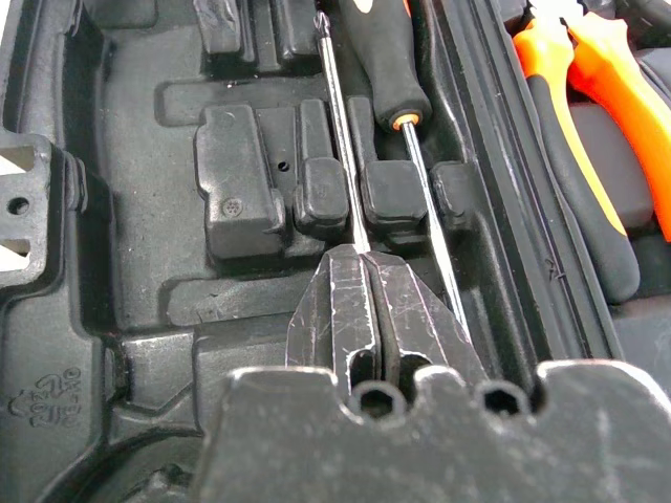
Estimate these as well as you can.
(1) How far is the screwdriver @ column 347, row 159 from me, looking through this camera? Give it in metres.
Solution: 0.127
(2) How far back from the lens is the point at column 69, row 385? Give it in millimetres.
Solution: 99
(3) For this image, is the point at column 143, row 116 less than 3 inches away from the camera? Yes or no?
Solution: no
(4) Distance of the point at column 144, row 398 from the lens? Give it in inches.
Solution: 4.2
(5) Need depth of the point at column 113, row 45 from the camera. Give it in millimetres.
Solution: 149
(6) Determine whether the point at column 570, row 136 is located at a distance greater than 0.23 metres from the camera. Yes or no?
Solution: no
